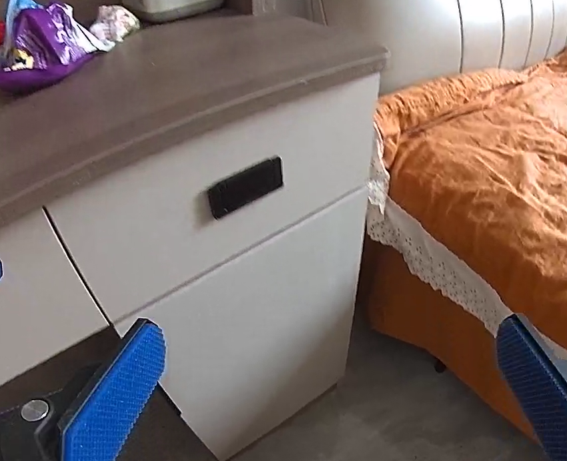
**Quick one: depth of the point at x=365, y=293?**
Approximately 0.865m.

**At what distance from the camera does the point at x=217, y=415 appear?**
Approximately 0.573m.

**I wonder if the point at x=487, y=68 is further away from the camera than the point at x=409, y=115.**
Yes.

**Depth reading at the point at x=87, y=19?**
Approximately 0.518m.

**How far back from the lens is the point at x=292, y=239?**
Approximately 0.442m.

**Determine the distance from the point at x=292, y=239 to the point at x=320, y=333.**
Approximately 0.244m.

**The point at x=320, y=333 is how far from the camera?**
Approximately 0.627m.

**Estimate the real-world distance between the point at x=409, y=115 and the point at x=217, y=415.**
Approximately 0.584m.

